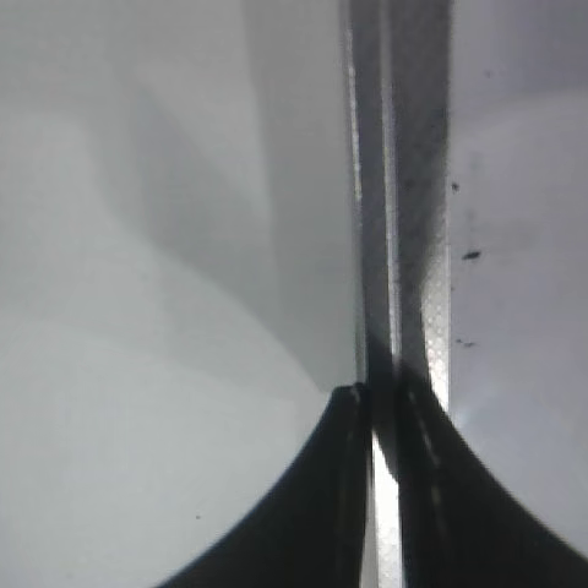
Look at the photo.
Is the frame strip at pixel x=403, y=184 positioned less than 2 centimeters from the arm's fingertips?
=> No.
